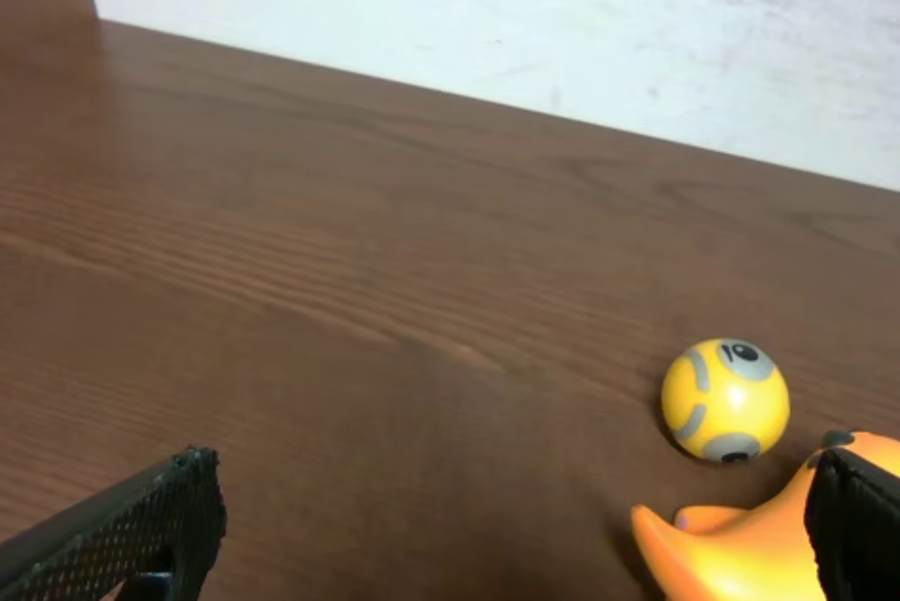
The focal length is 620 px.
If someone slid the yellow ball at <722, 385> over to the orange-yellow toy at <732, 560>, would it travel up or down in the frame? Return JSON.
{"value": "down"}
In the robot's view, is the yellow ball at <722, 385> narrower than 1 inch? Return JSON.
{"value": false}
